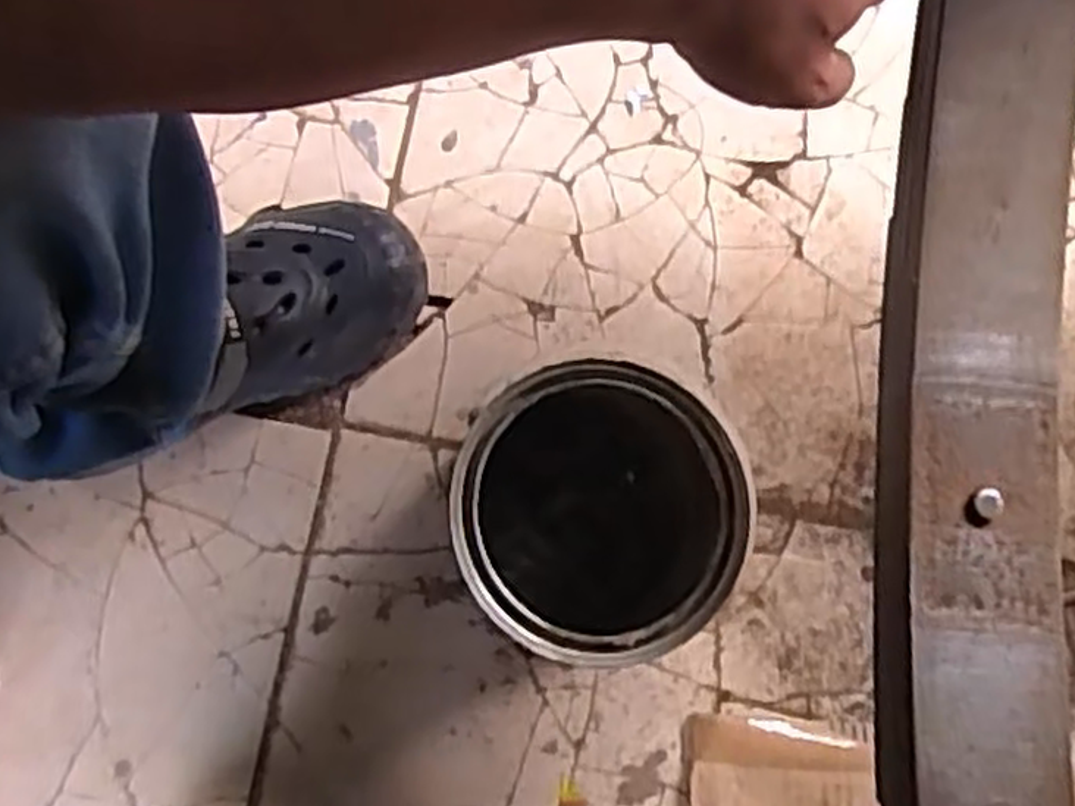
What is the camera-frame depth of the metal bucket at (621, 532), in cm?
61.2
